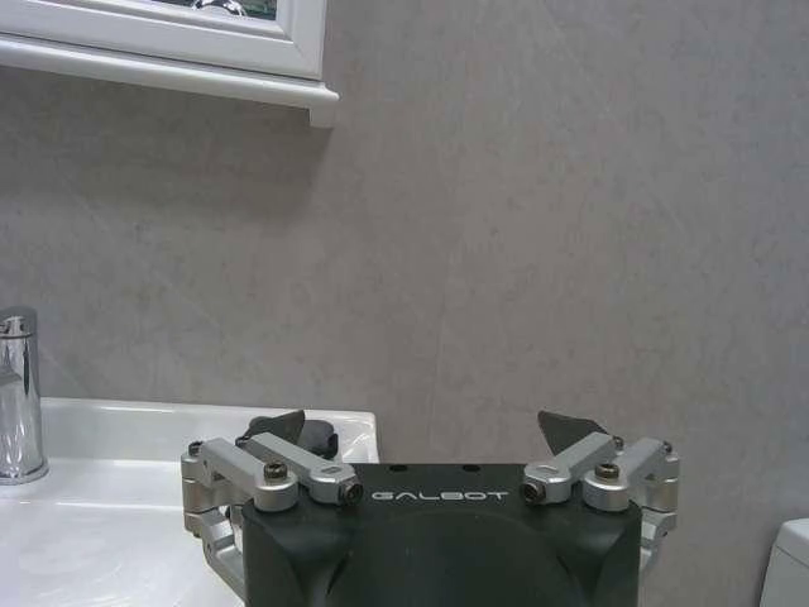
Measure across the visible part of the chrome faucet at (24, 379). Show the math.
Real span ≈ 19.5 cm
Endpoints: (24, 307), (24, 482)
Span in pixels = 482 - 307 = 175 px
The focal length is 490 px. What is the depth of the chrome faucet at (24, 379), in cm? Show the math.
Distance = focal length · real span / span in pixels = 490 · 19.5 / 175 = 54.6 cm
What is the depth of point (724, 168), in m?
0.684
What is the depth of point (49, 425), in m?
0.584
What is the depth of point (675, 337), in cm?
71.4
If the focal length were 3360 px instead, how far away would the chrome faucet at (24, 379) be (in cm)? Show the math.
Distance = focal length · real span / span in pixels = 3360 · 19.5 / 175 = 374.4 cm
